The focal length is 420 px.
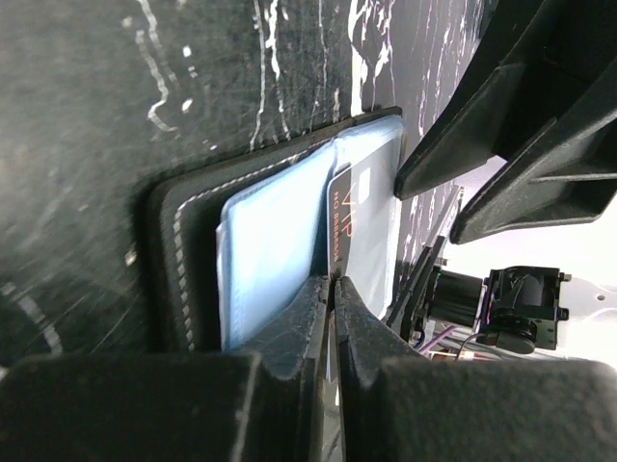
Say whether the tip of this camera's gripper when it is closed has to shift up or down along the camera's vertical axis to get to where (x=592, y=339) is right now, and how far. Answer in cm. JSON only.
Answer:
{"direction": "down", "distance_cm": 8.6}

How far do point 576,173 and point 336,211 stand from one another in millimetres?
103

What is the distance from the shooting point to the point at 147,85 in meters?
0.069

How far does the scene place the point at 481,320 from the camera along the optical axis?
17.48 inches

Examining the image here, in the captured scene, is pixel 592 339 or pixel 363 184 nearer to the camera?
pixel 363 184

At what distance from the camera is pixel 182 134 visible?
0.259ft

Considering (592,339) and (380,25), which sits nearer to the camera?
(380,25)

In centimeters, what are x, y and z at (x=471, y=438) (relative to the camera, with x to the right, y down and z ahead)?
(1.2, 1.5, 2.9)

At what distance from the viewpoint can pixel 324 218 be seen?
0.440ft

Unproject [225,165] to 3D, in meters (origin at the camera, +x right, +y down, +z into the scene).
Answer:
(-0.017, -0.014, 0.089)

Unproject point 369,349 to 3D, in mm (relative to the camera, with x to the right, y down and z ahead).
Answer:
(12, 23, 80)

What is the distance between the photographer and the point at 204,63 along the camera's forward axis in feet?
0.263

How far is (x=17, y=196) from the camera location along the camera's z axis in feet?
0.180

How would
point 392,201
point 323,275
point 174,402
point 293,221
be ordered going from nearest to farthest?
point 174,402 → point 293,221 → point 323,275 → point 392,201

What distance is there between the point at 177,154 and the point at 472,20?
43.9 centimetres

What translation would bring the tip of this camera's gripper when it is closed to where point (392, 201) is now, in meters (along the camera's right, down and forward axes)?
(0.032, -0.033, 0.042)

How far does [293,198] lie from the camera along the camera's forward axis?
0.362 feet

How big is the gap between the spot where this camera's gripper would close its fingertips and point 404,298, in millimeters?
231

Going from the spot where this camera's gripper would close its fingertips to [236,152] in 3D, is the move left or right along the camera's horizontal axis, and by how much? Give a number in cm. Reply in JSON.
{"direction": "left", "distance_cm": 2.4}

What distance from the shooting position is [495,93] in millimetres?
174

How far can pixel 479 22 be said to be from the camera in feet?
1.578

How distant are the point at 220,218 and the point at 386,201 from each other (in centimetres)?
10.8

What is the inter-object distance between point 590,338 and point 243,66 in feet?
1.422

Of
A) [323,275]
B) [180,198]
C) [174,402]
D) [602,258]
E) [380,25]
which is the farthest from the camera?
[602,258]

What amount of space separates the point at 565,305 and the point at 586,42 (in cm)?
31.6

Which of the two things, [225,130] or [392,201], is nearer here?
[225,130]
